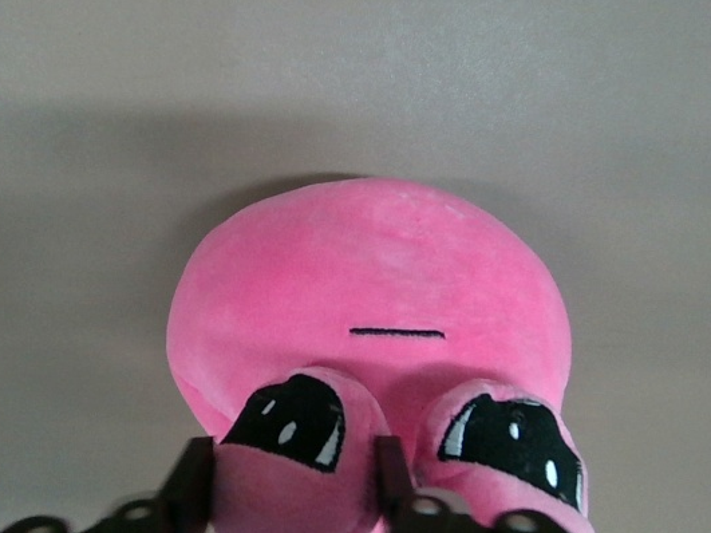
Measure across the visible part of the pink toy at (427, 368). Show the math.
Physical span ≈ 16.7 cm
Edge pixels: (187, 400), (570, 350)
Span in pixels = √((570 - 187)² + (400 - 350)²) = 386 px
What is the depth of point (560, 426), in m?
0.162
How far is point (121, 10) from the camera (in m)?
0.254
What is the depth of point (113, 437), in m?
0.332
